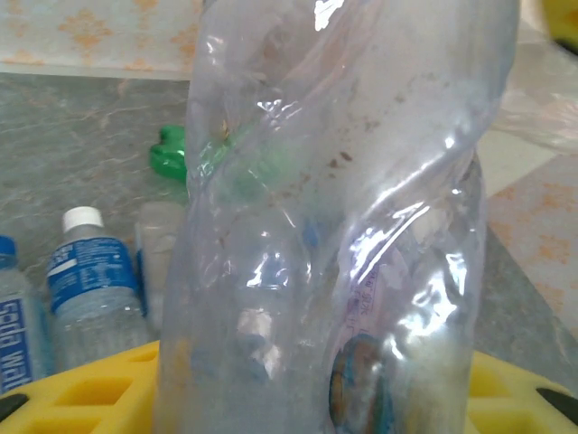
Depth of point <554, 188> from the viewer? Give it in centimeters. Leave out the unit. 61.7
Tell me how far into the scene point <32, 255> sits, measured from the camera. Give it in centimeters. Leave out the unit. 32.0
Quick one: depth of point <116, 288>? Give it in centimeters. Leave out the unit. 27.6
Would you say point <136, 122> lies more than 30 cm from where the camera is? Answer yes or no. yes
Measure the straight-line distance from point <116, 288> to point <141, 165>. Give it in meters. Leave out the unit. 0.189
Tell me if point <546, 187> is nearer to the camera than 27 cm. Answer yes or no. no
